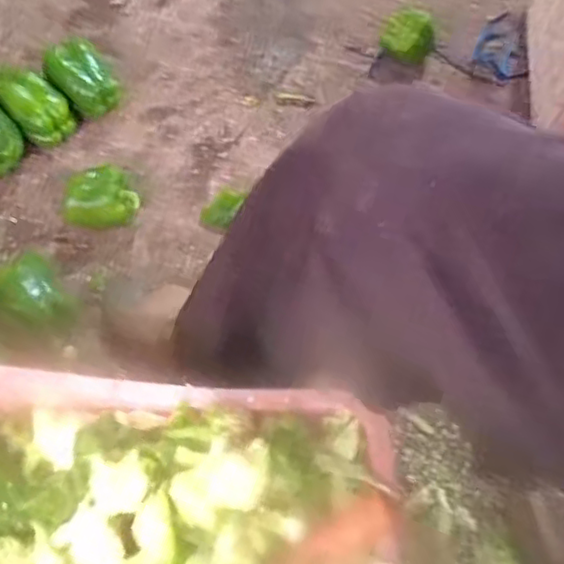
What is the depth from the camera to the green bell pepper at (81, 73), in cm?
98.8
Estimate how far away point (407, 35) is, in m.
0.98
